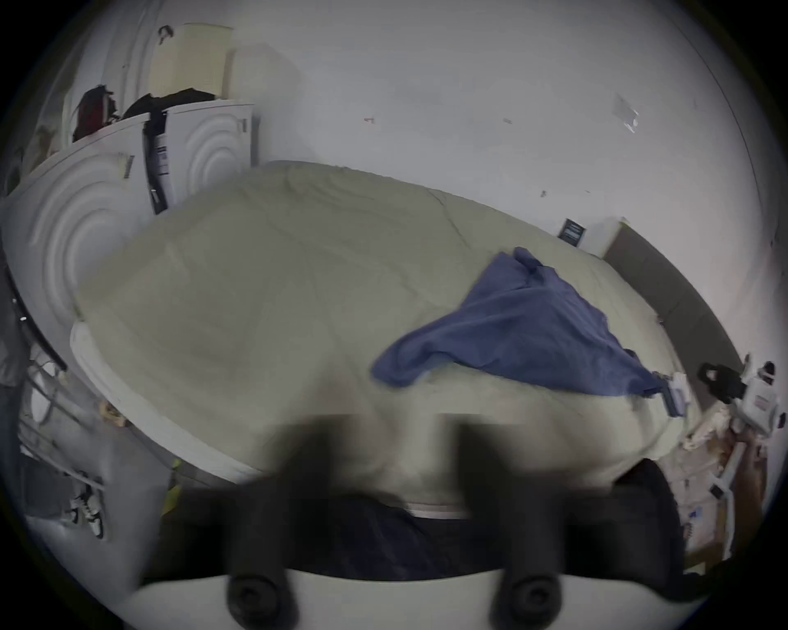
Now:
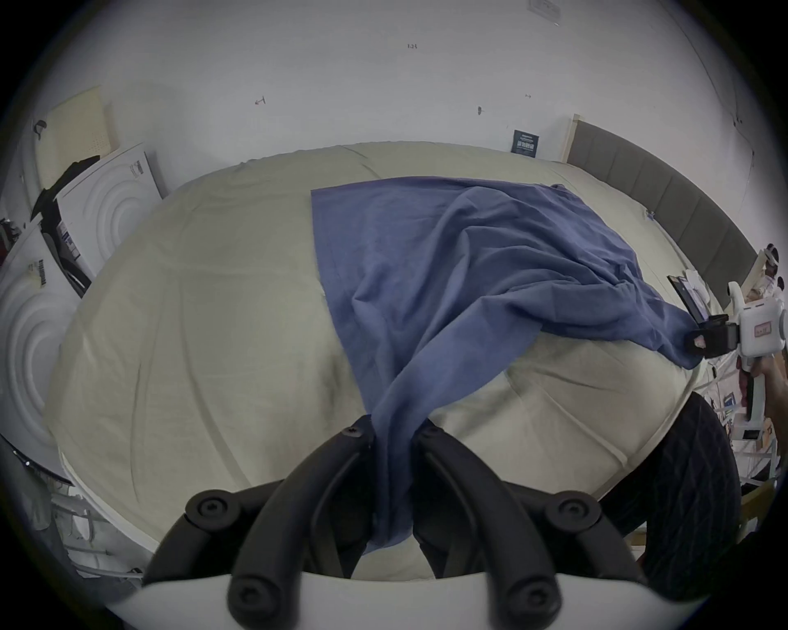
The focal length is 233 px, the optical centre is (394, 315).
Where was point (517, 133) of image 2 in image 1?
[568, 222]
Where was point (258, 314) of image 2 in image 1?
[383, 297]
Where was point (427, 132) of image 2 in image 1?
[494, 199]
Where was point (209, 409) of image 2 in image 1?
[341, 342]
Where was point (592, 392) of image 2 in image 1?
[567, 410]
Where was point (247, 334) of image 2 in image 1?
[375, 306]
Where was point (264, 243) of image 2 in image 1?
[381, 251]
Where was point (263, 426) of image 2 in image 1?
[384, 362]
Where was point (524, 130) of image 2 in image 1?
[575, 220]
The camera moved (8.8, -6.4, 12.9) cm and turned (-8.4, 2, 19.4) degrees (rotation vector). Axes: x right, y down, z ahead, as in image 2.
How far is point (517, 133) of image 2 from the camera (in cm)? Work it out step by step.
In image 1: (568, 222)
Lens distortion: too large to triangulate
Estimated depth ≈ 86.1 cm
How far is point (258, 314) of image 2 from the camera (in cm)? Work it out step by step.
In image 1: (383, 297)
Lens distortion: too large to triangulate
Estimated depth ≈ 20.3 cm
